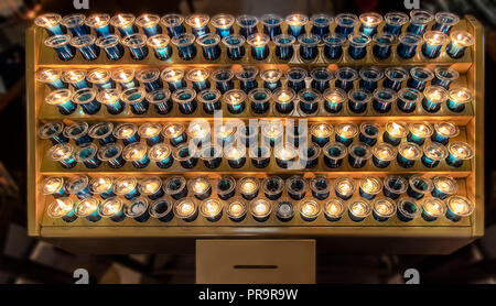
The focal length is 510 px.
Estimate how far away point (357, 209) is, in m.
1.14
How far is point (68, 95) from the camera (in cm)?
115.8
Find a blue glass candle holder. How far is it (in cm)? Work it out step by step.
Position in the image: (62, 100)
Endpoints: (49, 94), (75, 109)
Apparent size = sqrt((75 - 49)^2 + (109 - 94)^2) = 30 px
Actual size: about 6.9 cm
Depth = focal length * actual size / apparent size = 510 * 6.9 / 30 = 117.3 cm
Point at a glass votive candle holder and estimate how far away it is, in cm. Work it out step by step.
Position in the image: (62, 46)
Endpoints: (49, 37), (74, 55)
Apparent size = sqrt((74 - 49)^2 + (55 - 37)^2) = 31 px
Actual size: about 7.1 cm
Depth = focal length * actual size / apparent size = 510 * 7.1 / 31 = 116.8 cm
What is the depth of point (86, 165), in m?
1.15
